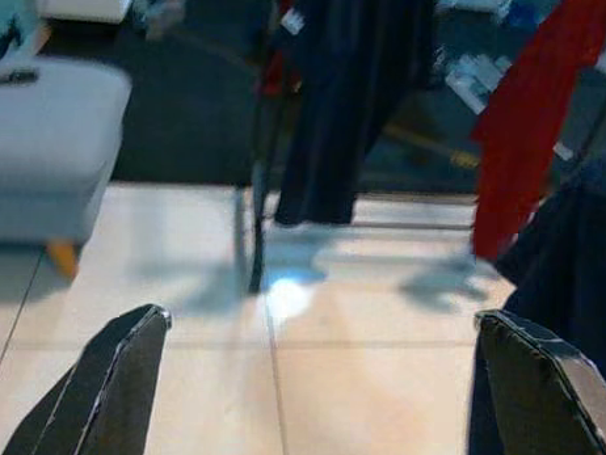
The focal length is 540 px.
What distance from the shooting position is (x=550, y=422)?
8.0 centimetres

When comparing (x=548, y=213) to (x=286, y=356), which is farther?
(x=286, y=356)

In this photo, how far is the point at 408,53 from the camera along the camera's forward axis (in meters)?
1.120

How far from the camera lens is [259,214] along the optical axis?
1296mm

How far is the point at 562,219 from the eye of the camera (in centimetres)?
43.2

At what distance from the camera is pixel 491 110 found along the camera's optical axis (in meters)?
1.270

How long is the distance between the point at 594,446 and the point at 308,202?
3.712 ft

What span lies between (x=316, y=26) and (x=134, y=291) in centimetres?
71.7

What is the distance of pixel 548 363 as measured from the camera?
8.5 centimetres

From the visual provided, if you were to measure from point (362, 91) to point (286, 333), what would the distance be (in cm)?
56.9

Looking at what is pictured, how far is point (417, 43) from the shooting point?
3.663 feet

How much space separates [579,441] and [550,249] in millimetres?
403

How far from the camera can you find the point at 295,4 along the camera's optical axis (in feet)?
3.200

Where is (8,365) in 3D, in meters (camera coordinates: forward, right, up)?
(1.012, -0.575, -0.269)

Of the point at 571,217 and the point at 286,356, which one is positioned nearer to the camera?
the point at 571,217

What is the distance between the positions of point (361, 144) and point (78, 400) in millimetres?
1117

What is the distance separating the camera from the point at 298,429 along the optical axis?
1039 millimetres

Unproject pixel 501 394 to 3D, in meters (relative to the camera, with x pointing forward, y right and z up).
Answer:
(0.100, 0.037, -0.031)

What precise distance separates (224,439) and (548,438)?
100.1cm

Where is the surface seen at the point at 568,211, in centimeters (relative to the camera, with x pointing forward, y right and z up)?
(42.4, 20.9, 1.2)
